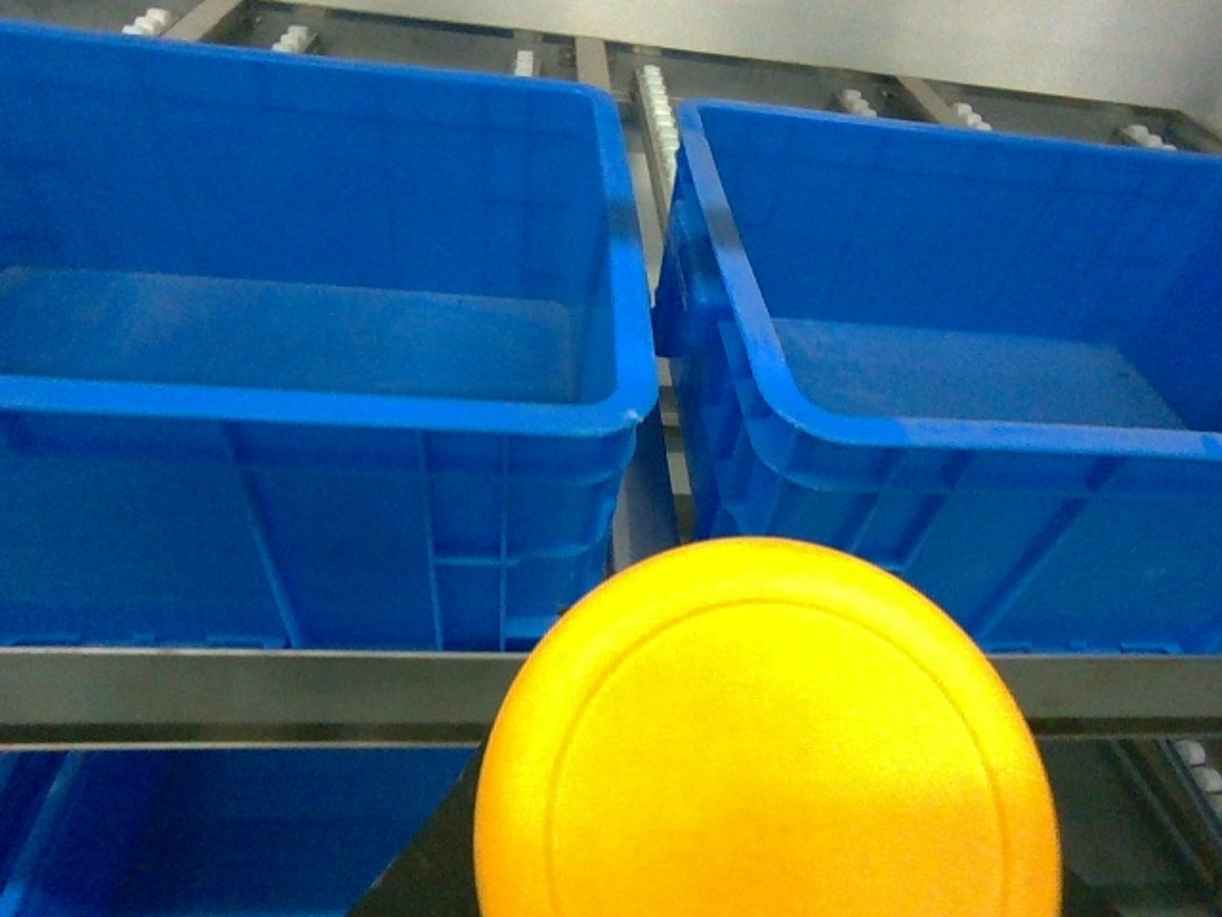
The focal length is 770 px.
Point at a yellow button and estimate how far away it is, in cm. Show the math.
Pixel: (762, 738)
Edge pixels: (493, 726), (1028, 726)
Span in the image = 1028 - 493 = 535 px
Physical span ≈ 5.6 cm
Distance from the camera = focal length × physical span / span in the image = 770 × 5.6 / 535 = 8.1 cm
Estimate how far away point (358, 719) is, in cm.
36.0
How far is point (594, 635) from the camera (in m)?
0.081
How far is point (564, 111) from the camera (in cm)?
46.9
